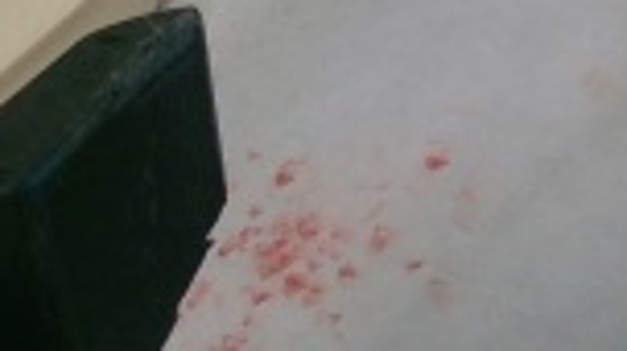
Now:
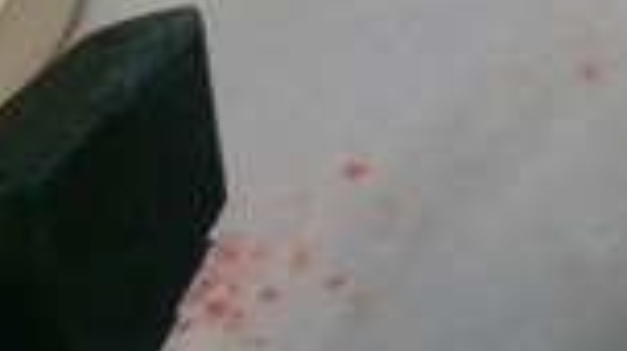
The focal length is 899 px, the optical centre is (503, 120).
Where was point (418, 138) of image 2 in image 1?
[499, 135]
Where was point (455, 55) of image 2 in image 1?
[537, 60]
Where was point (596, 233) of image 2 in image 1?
out of view
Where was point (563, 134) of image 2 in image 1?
out of view
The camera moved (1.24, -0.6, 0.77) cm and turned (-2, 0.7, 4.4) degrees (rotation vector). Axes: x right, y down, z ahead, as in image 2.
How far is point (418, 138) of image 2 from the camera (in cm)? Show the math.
Same point in image 1: (499, 135)
Lens distortion: small
Without the rotation = (499, 135) rotated by (2, -0.7, -4.4) degrees = (488, 104)
Shift in x = 488 - 418 = 70 px
Pixels from centre = 488 - 503 = -15 px
Depth = (focal length * move right - pixels from centre * move ahead) / shift = (899 * 1.24 - (-15) * 0.77) / 70 = (1114.76 - (-11.55)) / 70 = 1126.31 / 70 = 16.1 cm
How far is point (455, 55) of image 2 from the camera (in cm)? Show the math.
Same point in image 1: (537, 60)
Lens distortion: small
Without the rotation = (537, 60) rotated by (2, -0.7, -4.4) degrees = (520, 26)
Shift in x = 520 - 455 = 65 px
Pixels from centre = 520 - 503 = 17 px
Depth = (focal length * move right - pixels from centre * move ahead) / shift = (899 * 1.24 - 17 * 0.77) / 65 = (1114.76 - 13.09) / 65 = 1101.67 / 65 = 16.9 cm
